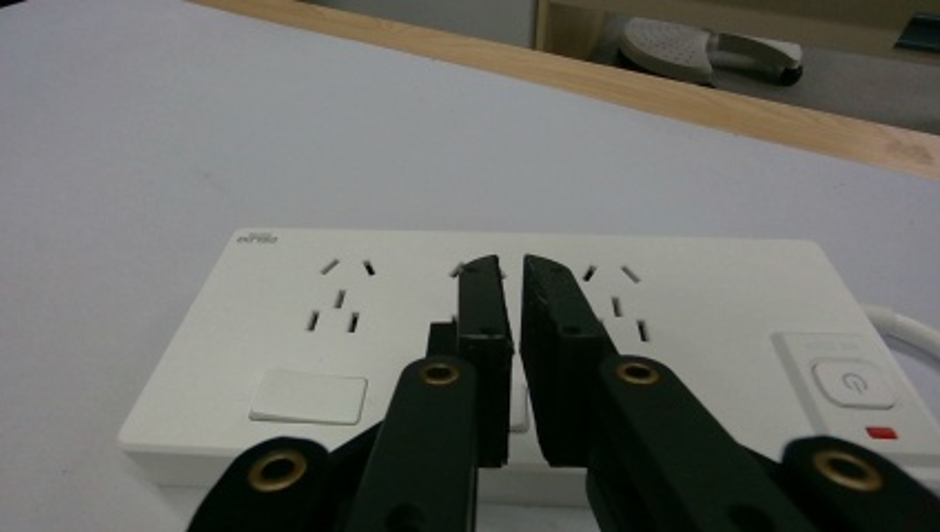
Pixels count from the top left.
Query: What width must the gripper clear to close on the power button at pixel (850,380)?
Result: 18 millimeters
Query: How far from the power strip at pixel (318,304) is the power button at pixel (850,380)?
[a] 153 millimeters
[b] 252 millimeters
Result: a
